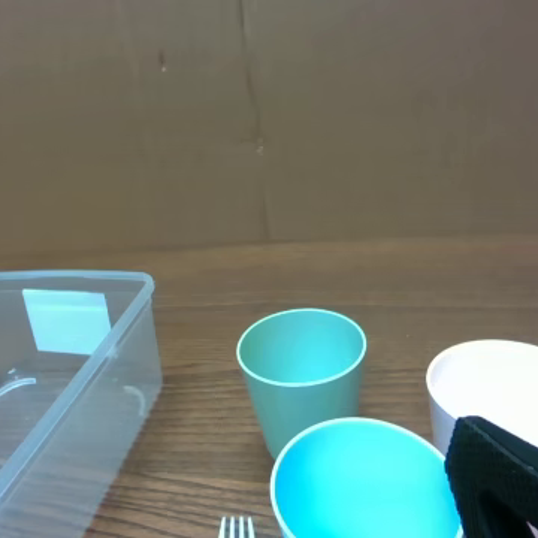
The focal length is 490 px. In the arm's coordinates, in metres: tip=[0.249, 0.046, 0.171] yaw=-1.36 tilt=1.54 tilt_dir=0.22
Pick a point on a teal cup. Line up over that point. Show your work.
Teal cup: pixel (302, 345)
Where the gripper would land: below the picture
Error right in the picture: about 0.041 m
Error up in the picture: about 0.203 m
Picture right, in the arm's axes = (cos(yaw), sin(yaw)) = (cos(-1.36), sin(-1.36)) = (0.209, -0.978)
Picture up, in the arm's axes = (-sin(yaw), cos(yaw)) = (0.978, 0.209)
Move = error right * picture right + error up * picture up = 0.041 * (0.209, -0.978) + 0.203 * (0.978, 0.209) = (0.207, 0.002) m
New position = tip + move = (0.249, 0.046) + (0.207, 0.002) = (0.456, 0.048) m
Length of the move = sqrt(0.207^2 + 0.002^2) = 0.207 m
Lined up before the move (within 0.02 m)? 0.207 >= 0.02, so no
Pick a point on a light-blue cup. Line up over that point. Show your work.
Light-blue cup: pixel (359, 478)
Where the gripper would land: below the picture
Error right in the picture: about 0.052 m
Error up in the picture: about 0.096 m
Picture right, in the arm's axes = (cos(yaw), sin(yaw)) = (cos(-1.36), sin(-1.36)) = (0.209, -0.978)
Picture up, in the arm's axes = (-sin(yaw), cos(yaw)) = (0.978, 0.209)
Move = error right * picture right + error up * picture up = 0.052 * (0.209, -0.978) + 0.096 * (0.978, 0.209) = (0.105, -0.031) m
New position = tip + move = (0.249, 0.046) + (0.105, -0.031) = (0.354, 0.015) m
Length of the move = sqrt(0.105^2 + (-0.031)^2) = 0.109 m
Lined up before the move (within 0.02 m)? 0.109 >= 0.02, so no
